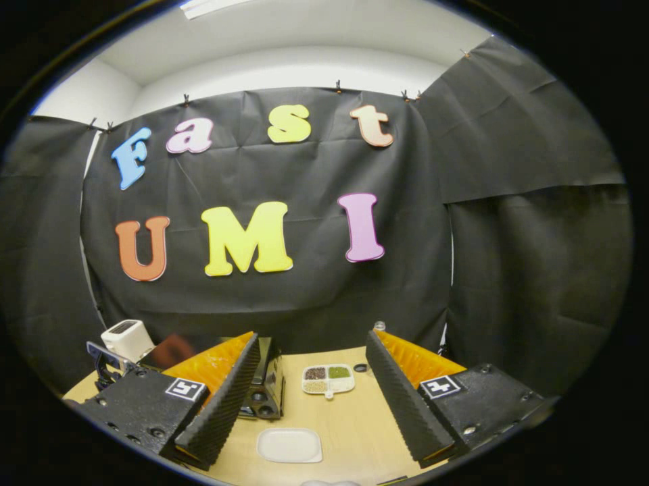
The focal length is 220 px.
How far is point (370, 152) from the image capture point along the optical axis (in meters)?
0.895

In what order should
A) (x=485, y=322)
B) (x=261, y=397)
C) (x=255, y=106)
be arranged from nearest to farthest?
(x=261, y=397), (x=485, y=322), (x=255, y=106)

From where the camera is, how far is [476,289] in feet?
2.357

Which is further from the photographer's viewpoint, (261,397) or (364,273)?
(364,273)

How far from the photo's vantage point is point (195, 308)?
2.372 feet

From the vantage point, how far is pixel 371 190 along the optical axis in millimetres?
874

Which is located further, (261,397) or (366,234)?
(366,234)

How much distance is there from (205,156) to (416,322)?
1274 millimetres

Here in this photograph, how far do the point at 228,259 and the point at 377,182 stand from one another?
0.711m

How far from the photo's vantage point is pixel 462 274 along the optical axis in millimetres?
807

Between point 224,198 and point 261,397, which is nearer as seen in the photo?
point 261,397

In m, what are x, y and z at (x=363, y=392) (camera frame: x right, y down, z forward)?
(0.122, 0.486, 0.472)

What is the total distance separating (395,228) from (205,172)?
860mm

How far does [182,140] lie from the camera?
0.735 m

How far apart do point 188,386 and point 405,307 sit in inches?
37.70

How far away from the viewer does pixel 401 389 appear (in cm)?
7.5

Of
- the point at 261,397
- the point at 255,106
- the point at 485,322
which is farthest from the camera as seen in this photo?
the point at 255,106

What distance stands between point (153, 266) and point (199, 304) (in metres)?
0.276

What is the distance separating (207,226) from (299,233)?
0.376 m

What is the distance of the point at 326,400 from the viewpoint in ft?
1.475

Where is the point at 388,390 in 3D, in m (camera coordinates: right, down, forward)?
(0.038, 0.092, 0.089)

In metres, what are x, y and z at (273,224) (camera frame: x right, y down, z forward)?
(-0.197, -0.082, 0.820)

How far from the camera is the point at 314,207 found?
0.848m
